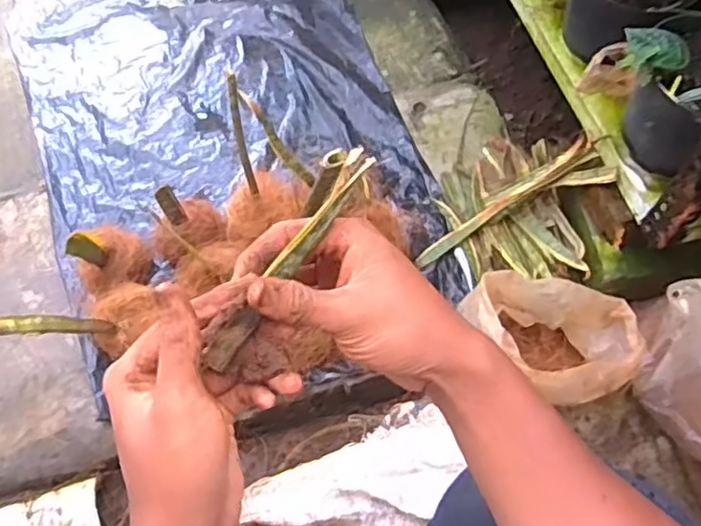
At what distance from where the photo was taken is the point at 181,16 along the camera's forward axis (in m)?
1.23

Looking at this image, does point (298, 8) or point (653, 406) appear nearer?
point (653, 406)

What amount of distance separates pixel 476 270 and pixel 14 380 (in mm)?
657

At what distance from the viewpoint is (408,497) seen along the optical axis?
2.293 feet

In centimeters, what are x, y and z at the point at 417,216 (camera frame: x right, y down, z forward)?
(9.9, -6.9, 98.1)

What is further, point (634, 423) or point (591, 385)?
point (634, 423)

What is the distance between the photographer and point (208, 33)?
1.20 m

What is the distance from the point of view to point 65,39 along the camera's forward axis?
1.23 metres

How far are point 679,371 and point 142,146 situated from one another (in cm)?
85.3

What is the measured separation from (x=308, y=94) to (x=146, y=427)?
87.6 centimetres

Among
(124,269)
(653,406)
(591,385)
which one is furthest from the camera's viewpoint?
(124,269)

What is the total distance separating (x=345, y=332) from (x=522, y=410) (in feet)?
0.35

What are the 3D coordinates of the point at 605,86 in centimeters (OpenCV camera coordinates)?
(35.3, -24.4, 91.0)

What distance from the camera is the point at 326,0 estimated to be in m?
1.23

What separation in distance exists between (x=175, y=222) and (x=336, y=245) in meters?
0.55

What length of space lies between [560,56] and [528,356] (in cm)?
47.3

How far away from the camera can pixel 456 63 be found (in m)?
1.16

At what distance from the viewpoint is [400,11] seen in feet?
4.03

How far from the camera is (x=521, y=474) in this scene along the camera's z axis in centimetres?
36.8

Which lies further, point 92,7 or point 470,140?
point 92,7

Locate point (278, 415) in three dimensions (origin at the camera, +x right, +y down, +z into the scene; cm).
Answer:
(-10.2, 21.7, 94.6)

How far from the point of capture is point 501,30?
1.27 m

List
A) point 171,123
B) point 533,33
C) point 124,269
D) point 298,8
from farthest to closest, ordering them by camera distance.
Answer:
point 298,8 > point 171,123 > point 533,33 > point 124,269
